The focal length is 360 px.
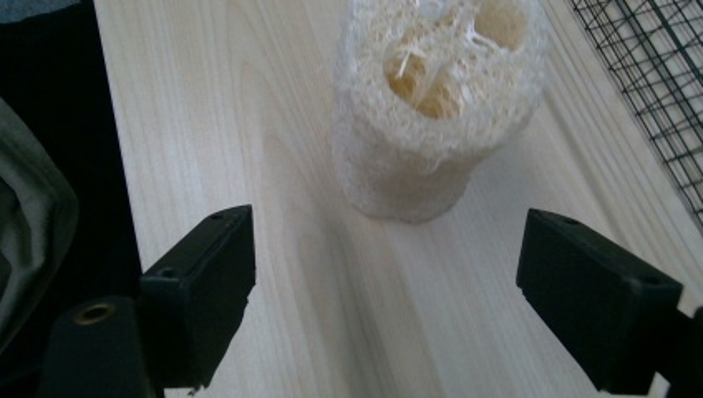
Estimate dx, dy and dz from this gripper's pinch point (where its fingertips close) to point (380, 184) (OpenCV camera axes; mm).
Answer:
(2, -11, 16)

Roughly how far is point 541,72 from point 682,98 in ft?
0.468

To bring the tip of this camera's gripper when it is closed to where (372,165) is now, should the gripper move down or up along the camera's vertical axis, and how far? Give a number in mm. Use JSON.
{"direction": "up", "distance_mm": 17}

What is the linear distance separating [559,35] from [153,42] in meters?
0.214

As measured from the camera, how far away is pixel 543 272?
0.283 ft

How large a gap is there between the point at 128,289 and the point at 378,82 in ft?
0.836

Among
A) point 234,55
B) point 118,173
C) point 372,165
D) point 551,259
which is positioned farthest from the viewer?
point 118,173

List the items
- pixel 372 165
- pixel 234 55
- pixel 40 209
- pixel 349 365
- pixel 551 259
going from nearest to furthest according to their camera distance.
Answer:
pixel 551 259 → pixel 372 165 → pixel 349 365 → pixel 234 55 → pixel 40 209

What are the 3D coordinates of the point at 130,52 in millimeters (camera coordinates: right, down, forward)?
(-114, -75, 184)

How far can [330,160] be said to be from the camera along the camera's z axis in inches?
6.77

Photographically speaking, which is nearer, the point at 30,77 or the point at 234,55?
the point at 234,55

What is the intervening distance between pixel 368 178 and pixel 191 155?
0.307ft

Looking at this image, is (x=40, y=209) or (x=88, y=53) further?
(x=88, y=53)

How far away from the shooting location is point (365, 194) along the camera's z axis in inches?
5.75

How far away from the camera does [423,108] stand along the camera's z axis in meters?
0.101

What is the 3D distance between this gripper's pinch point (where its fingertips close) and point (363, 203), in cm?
4.2

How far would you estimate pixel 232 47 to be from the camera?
18.6 centimetres

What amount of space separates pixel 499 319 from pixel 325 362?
0.249ft

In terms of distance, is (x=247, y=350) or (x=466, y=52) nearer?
(x=466, y=52)

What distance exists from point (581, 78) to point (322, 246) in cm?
15.7

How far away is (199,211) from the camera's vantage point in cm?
16.4

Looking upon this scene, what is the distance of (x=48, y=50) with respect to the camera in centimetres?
29.3

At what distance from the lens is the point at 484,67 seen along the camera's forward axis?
0.317ft

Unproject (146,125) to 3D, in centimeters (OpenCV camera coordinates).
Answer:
(-9.9, -3.6, 17.4)

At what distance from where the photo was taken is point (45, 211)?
0.241 metres

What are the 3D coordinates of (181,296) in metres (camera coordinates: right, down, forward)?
(-0.030, 0.017, 0.063)

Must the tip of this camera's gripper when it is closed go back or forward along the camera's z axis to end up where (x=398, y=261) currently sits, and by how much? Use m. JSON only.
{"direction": "forward", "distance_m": 0.047}
